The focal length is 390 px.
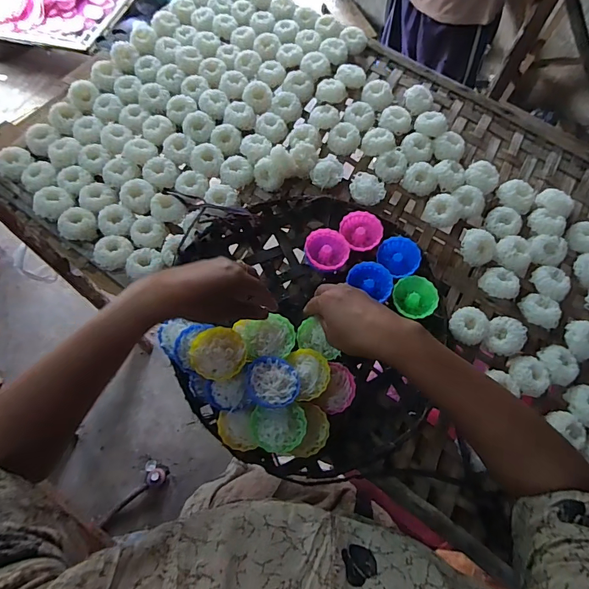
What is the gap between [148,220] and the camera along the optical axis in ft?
1.922

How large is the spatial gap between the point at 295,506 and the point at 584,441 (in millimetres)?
373

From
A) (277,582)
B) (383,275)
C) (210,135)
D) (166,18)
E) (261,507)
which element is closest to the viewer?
(277,582)

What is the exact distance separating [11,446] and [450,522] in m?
0.460

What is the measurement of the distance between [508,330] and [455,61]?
3.485 ft

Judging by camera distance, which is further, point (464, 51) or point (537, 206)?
point (464, 51)

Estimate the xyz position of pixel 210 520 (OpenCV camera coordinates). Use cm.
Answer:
(-7.3, 19.8, 34.1)

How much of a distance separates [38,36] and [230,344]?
7.077 ft

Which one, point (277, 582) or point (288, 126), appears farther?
point (288, 126)

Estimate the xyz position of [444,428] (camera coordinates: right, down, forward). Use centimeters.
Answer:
(19.3, 17.1, 48.4)

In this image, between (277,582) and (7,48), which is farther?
(7,48)

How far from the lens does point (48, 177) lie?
24.06 inches

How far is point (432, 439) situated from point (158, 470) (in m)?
1.151

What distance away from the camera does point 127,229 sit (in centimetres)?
57.6

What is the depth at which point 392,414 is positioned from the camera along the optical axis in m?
0.493

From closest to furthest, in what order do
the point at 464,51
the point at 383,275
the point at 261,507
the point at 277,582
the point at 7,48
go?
the point at 277,582 → the point at 261,507 → the point at 383,275 → the point at 464,51 → the point at 7,48

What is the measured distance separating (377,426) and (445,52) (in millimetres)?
1210

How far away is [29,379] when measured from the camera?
0.335 meters

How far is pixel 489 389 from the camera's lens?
13.83 inches

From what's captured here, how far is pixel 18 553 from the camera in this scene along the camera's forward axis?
0.768 feet

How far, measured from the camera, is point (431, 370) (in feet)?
1.207

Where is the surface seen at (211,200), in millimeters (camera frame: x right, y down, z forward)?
(-124, -142, 601)

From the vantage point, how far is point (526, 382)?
479 millimetres
